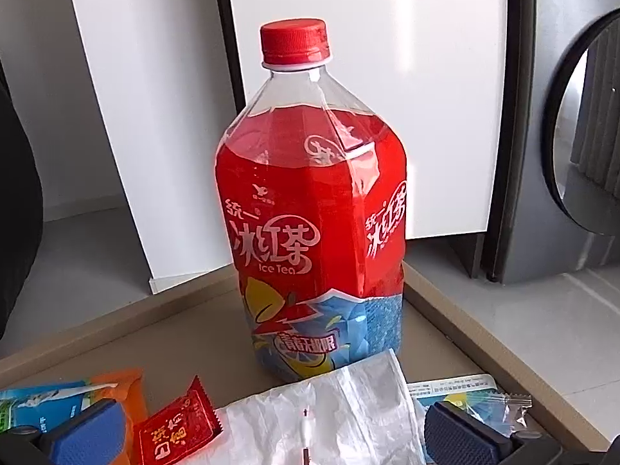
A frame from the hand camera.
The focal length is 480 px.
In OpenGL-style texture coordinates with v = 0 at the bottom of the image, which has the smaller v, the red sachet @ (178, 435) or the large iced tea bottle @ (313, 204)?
the red sachet
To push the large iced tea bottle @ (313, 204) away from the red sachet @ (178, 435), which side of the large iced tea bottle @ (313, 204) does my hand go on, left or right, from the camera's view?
left
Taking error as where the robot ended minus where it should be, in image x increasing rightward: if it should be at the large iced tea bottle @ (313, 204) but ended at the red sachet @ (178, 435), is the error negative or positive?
negative
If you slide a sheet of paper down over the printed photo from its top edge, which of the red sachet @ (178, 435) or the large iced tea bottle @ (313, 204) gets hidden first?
the large iced tea bottle
